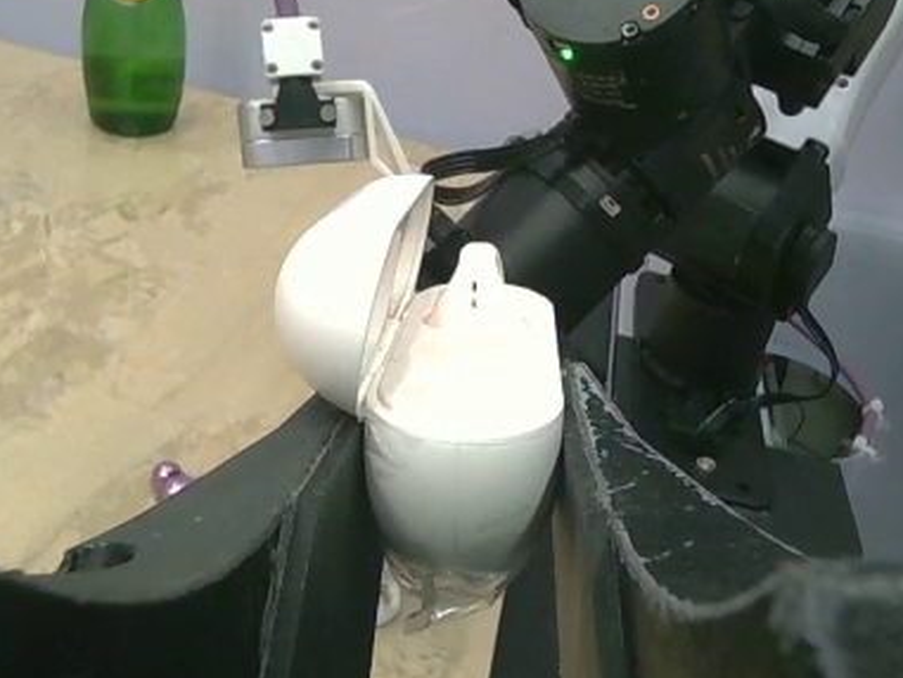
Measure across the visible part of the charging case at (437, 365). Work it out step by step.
Actual size ~ 5.0 cm
Edge pixels: (353, 198), (528, 544)
Size in pixels = sqrt((528 - 353)**2 + (544 - 198)**2) = 388 px
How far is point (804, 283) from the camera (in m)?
0.44
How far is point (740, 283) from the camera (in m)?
0.44
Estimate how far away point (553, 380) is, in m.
0.12
